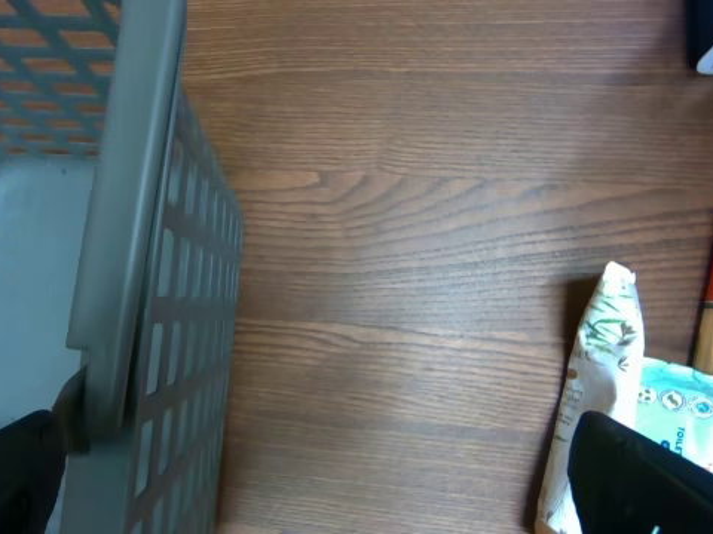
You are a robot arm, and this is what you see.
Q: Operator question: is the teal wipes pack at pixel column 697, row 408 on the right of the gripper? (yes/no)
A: Yes.
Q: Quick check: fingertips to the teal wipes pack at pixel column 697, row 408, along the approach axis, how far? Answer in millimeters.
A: Around 170 millimetres forward.
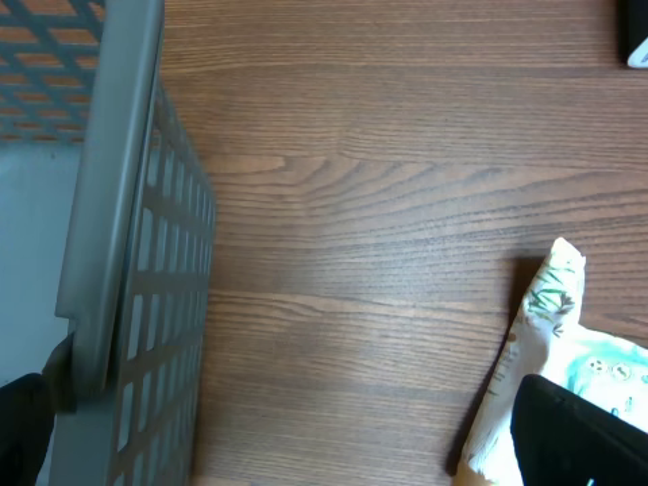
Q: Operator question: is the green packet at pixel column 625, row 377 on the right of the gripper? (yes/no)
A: Yes.
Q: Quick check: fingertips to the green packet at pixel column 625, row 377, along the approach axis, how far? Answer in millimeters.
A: Around 172 millimetres forward.
